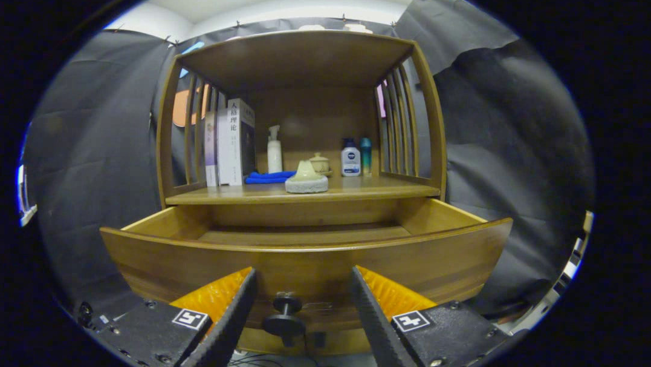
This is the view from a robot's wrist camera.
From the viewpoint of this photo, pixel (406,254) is 5.6in away.
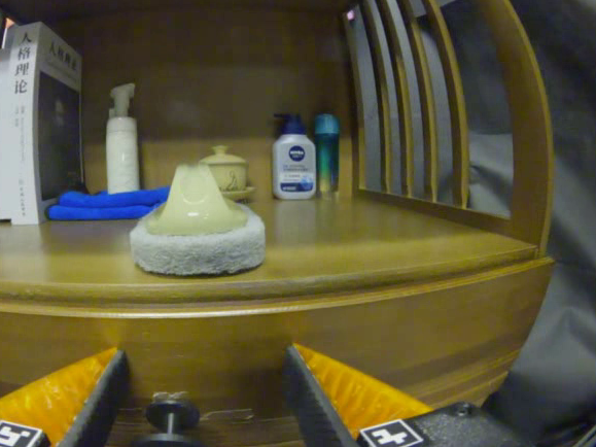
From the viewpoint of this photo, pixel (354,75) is 18.4in away.
